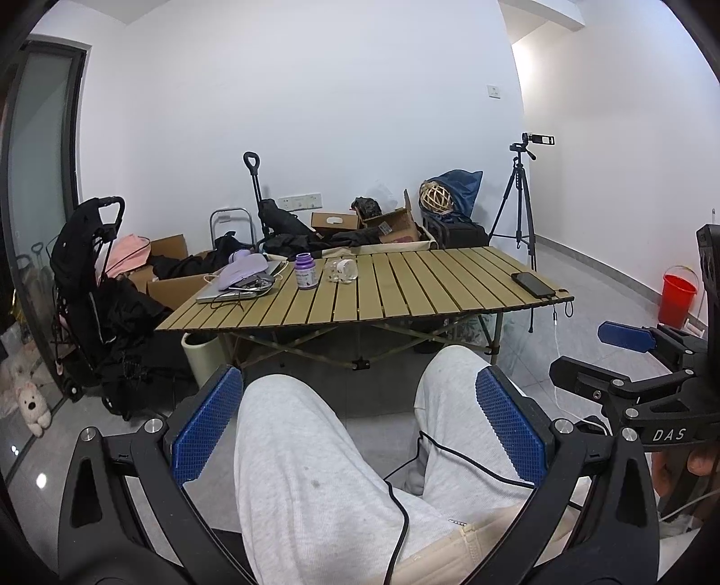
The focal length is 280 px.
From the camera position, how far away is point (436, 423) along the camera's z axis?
1.170ft

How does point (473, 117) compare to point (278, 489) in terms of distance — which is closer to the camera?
point (278, 489)

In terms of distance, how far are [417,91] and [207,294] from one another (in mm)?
1481

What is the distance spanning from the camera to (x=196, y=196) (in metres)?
1.418

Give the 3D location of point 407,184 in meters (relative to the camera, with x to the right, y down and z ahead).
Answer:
(0.268, -0.585, 1.443)

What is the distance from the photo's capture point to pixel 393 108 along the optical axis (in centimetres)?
129.6

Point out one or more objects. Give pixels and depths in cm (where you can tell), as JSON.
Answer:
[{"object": "clear glass jar", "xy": [343, 271]}, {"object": "black stroller", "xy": [92, 288]}, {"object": "black phone", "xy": [533, 284], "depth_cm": 64.2}, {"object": "purple bottle", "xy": [305, 271], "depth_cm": 76.1}, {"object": "slatted folding table", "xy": [428, 288], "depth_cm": 71.6}, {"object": "tripod", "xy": [519, 202], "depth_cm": 127.1}]

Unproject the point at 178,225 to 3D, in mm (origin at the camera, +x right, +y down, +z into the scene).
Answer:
(-1153, -415, 1470)

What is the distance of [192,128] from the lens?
1254 mm

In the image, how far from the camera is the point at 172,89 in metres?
1.117

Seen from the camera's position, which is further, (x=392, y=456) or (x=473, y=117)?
(x=473, y=117)

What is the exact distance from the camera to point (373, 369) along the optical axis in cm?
113.5

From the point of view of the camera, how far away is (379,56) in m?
1.175

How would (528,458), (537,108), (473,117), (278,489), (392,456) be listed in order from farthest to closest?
1. (537,108)
2. (473,117)
3. (392,456)
4. (278,489)
5. (528,458)

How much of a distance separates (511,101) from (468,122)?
397mm

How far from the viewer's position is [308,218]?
4.980ft

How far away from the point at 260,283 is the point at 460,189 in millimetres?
1072

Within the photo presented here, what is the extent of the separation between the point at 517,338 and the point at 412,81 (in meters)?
1.496
